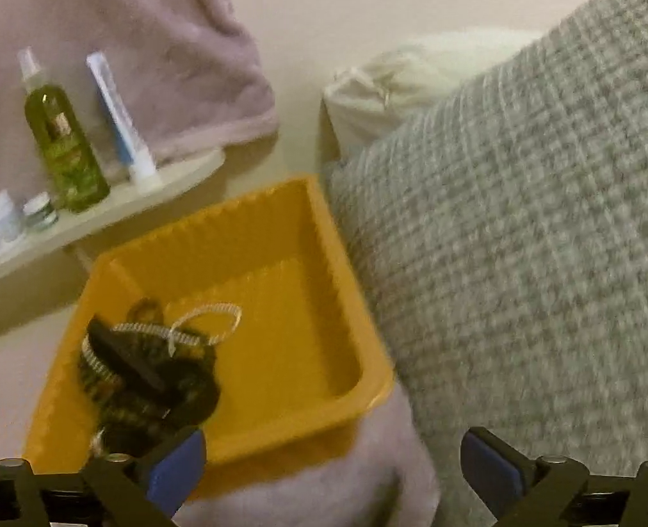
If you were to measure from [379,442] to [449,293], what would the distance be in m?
0.095

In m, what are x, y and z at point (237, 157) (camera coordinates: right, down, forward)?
(-0.090, -0.111, 0.500)

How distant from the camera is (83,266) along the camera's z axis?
43.7 centimetres

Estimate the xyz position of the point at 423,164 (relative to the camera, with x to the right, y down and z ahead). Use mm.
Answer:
(65, -66, 318)

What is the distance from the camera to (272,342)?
0.350 m

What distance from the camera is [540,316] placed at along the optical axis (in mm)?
236

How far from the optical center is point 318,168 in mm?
554

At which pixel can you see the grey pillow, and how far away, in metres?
[623,260], 0.205 metres

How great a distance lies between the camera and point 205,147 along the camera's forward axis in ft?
1.510

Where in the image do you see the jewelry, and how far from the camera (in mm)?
(143,369), 278 mm

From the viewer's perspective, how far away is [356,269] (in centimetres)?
36.9

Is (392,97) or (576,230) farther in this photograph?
(392,97)

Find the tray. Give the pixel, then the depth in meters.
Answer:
(297,260), 0.425 meters

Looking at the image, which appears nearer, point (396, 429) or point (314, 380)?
point (396, 429)

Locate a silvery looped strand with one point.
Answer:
(207, 324)

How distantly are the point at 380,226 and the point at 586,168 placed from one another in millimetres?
153

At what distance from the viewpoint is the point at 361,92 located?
17.11 inches

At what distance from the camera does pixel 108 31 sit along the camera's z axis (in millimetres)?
397

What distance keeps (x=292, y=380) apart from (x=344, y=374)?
36 mm

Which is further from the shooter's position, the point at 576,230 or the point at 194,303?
the point at 194,303

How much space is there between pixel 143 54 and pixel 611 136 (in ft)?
1.307
